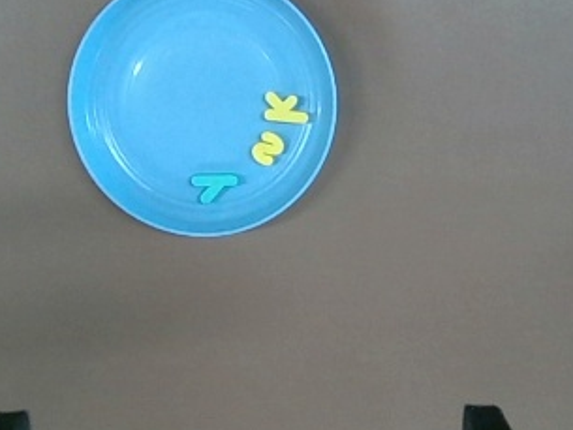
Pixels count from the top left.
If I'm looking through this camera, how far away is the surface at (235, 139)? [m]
Its depth is about 0.555 meters.
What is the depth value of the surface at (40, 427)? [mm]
Approximately 615 millimeters.
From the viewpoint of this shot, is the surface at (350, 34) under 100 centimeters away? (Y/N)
Y
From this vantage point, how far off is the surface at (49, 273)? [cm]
58.6 centimeters, roughly.
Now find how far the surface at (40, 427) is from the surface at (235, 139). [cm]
Close to 28.8 centimeters.
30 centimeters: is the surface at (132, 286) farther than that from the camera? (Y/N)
Y
